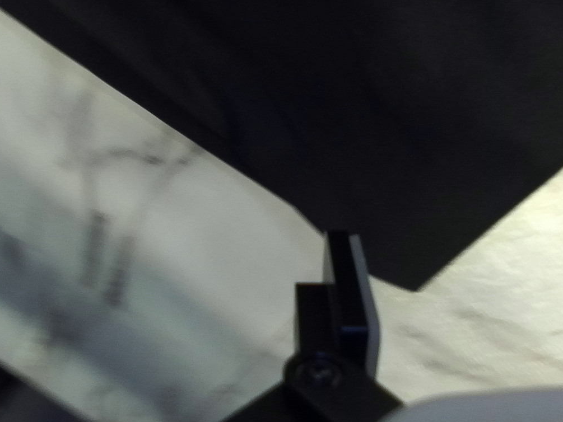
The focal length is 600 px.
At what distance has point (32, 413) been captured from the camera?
50.8 centimetres

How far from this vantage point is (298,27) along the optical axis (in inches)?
10.20

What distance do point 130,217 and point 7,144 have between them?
8.3 cm

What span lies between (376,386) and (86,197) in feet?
0.96

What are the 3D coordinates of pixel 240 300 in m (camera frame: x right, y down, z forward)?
(-0.025, 0.054, 0.370)

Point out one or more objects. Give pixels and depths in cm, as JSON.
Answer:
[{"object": "t-shirt", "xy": [418, 113], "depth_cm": 26.6}]

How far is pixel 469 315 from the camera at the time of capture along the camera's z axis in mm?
322

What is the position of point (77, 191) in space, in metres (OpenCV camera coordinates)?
(-0.120, -0.011, 0.363)

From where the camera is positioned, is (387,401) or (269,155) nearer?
(387,401)

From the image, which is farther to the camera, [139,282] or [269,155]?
[139,282]

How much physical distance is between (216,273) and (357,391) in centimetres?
26.8

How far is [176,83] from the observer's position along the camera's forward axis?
0.29m

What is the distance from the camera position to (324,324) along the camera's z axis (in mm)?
125

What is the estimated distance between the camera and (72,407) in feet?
1.66

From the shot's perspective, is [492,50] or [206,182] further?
[206,182]

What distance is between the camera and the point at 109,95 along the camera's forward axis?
0.32m

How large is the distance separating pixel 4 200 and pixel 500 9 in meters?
0.30

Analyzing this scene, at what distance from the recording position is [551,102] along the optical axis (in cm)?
24.7
